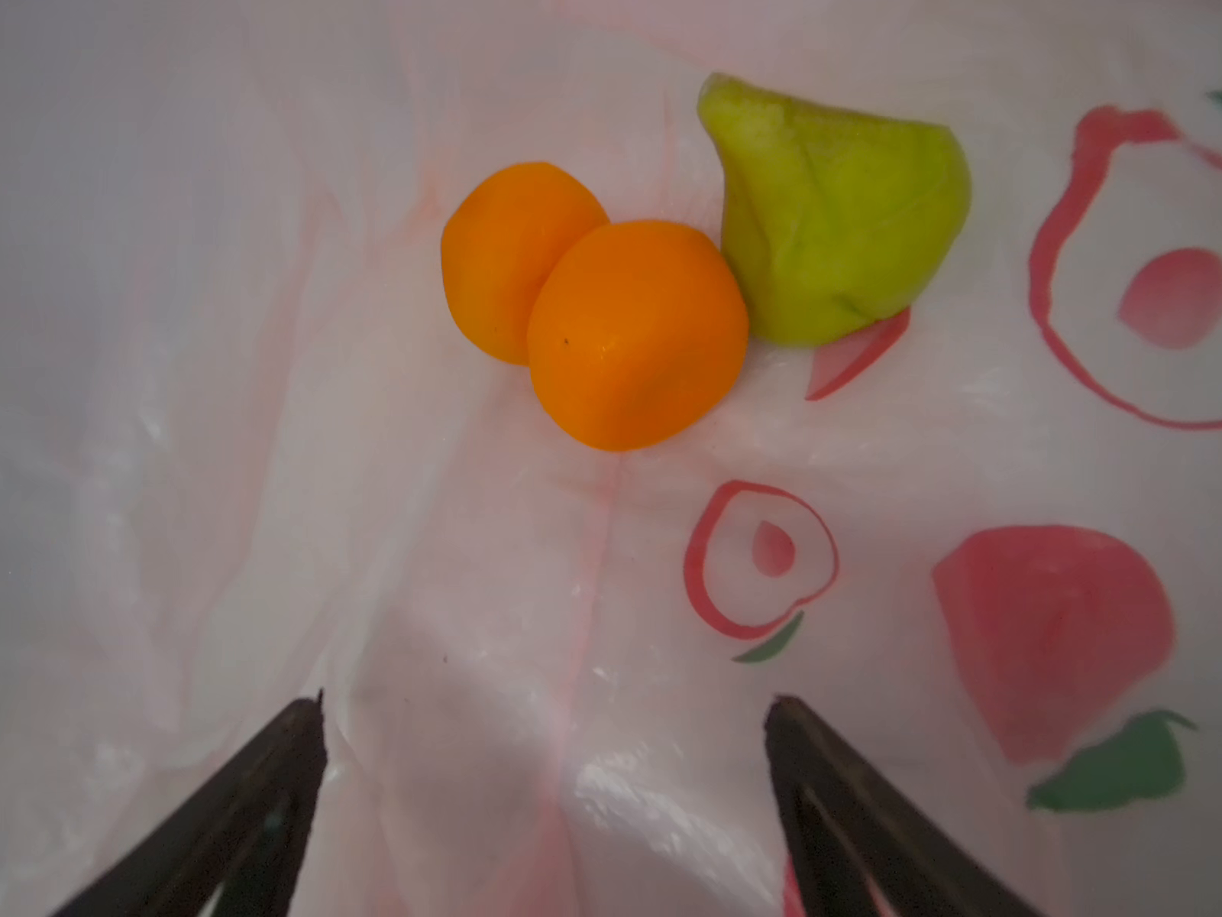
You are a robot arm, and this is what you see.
Q1. Turning the image 90 degrees counterclockwise, in which half would the pink plastic bag seen at column 983, row 450 land, bottom or top?
A1. top

Q2. To spot the pink plastic bag seen at column 983, row 450 near the end of an edge-to-edge sweep of the photo, should the sweep begin at the left or right edge?
A2. left

Q3. Of the orange seen at column 637, row 329 or the fruit seen at column 845, row 205, which would a left-moving sweep hit last?
A3. the orange

Q4. Moving a pointer leftward across the image, is the fruit seen at column 845, row 205 reached after the orange seen at column 637, row 329?
A4. no

